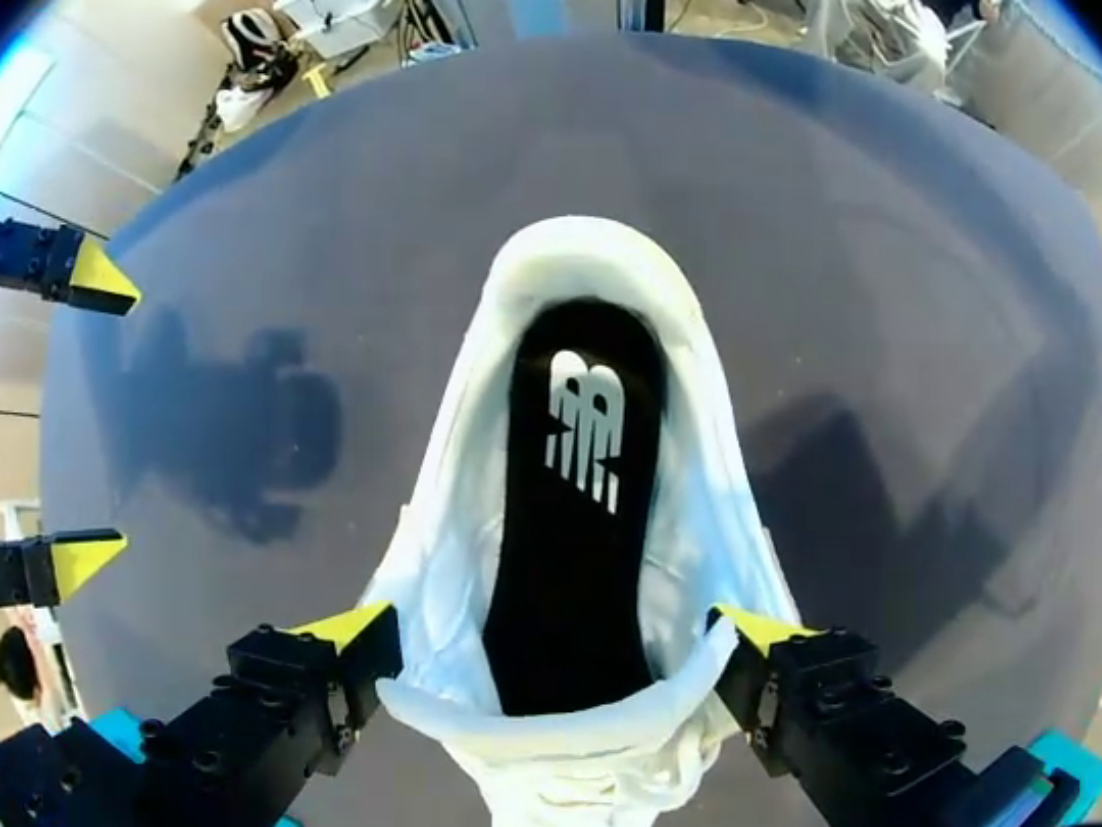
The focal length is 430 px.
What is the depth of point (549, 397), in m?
0.161
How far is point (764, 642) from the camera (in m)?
0.073
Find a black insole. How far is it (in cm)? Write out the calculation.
Position in the image: (562, 582)
Opposite edges: (507, 505), (647, 511)
Span in the image = √((647 − 507)² + (511 − 505)²) = 140 px
Physical span ≈ 5.3 cm
Depth = focal length × physical span ÷ span in the image = 430 × 5.3 ÷ 140 = 16.3 cm
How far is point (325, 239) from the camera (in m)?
0.231
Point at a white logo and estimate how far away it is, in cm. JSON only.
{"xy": [582, 427], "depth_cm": 16.1}
